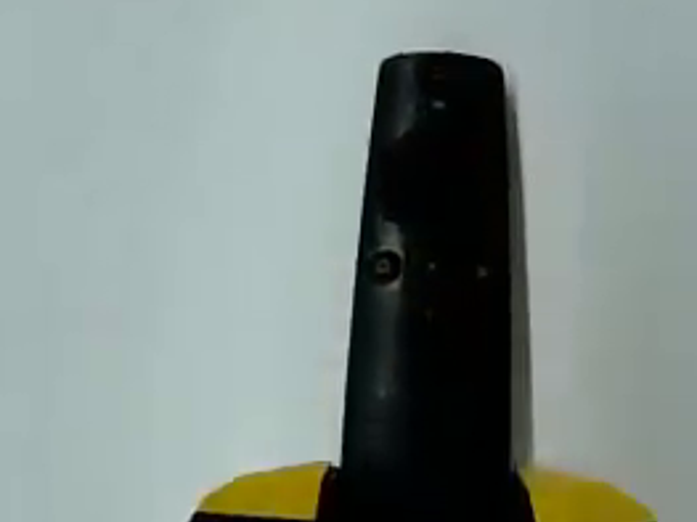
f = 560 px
- How much distance separates the camera from pixel [80, 494] (meters)? Tell me briefly.
- 0.157 m.
- How much distance separates the camera from the large white oval desk at pixel [86, 170] (meters)? Tell me briefly.
- 0.192 m.
- How much distance separates the camera from the black remote control at pixel [430, 329] (meters)? Tell me briefly.
- 0.121 m.
- How much distance separates the camera from pixel [208, 11] (meters)? Tell me briefly.
- 0.203 m.
- How much distance separates the camera from pixel [526, 215] (meters)? Tell me briefly.
- 0.153 m.
- How much distance separates the camera from pixel [329, 178] (meters)? Tell me briefly.
- 0.169 m.
- depth from camera for pixel [6, 512]
[meters] Tell me briefly.
- 0.160 m or so.
